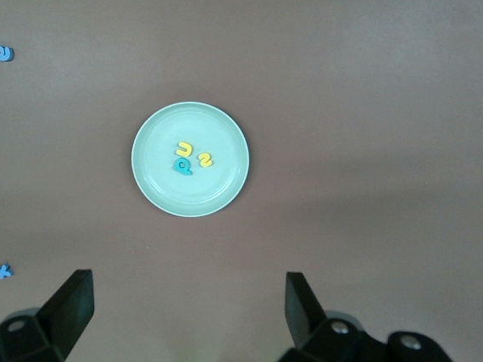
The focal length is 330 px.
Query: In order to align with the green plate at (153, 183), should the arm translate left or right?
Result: left
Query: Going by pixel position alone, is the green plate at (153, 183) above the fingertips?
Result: yes
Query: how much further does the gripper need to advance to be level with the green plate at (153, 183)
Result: 41.2 centimeters
